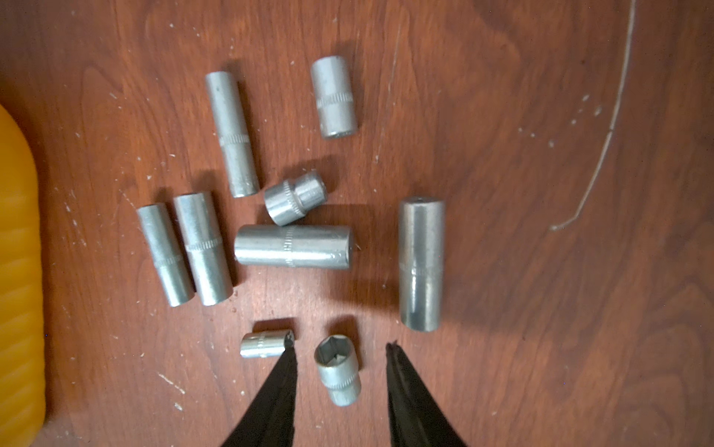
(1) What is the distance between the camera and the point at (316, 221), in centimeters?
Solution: Around 10.9 centimeters
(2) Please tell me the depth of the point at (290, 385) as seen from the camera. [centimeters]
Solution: Around 8.4 centimeters
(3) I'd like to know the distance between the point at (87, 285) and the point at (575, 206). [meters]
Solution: Around 0.238 meters
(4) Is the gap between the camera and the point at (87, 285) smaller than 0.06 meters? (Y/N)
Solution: N
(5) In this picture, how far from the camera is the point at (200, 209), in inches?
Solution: Around 4.2 inches
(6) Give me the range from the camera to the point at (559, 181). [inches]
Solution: Around 3.5 inches
